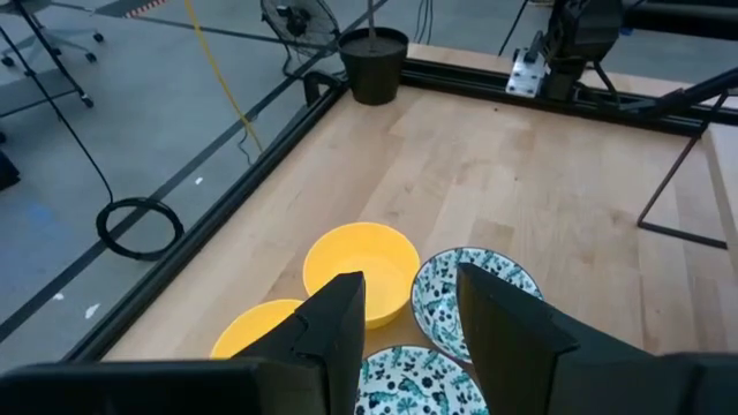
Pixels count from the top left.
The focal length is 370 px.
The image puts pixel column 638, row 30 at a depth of 83.5 cm.
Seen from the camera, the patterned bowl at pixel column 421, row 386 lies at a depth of 30.1 cm.
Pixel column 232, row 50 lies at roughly 278.2 cm from the camera.
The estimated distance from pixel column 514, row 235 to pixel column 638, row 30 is 71.8 cm.
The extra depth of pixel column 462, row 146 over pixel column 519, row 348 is 51.3 cm.
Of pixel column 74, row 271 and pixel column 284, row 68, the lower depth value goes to pixel column 74, row 271.
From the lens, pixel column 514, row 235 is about 45.9 cm away.
